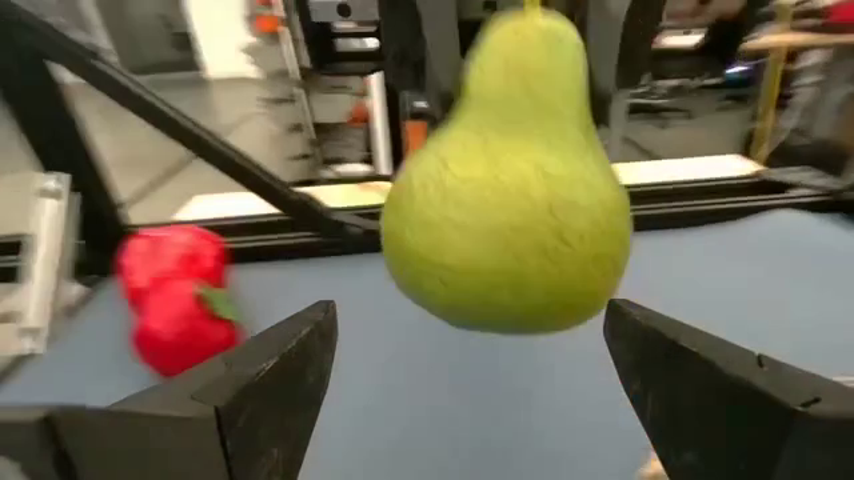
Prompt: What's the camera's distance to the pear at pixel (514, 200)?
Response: about 11.1 centimeters

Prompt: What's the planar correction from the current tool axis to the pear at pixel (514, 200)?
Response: right by 1.1 centimeters and up by 2.7 centimeters

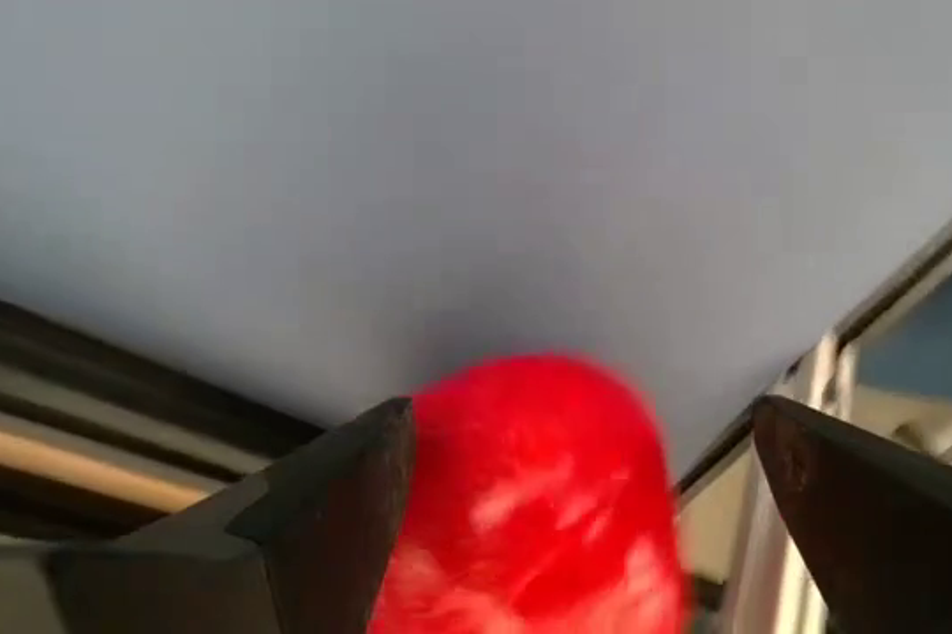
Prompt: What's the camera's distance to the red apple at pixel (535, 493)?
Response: about 12.3 centimeters

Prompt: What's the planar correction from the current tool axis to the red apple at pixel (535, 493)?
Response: left by 0.9 centimeters and down by 2.2 centimeters

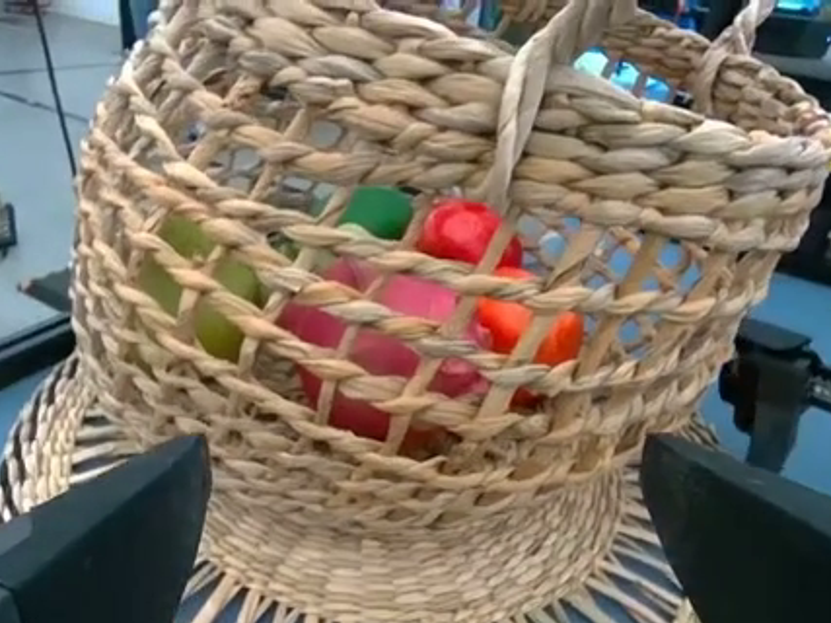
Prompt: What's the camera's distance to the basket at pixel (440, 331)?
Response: about 18.1 centimeters

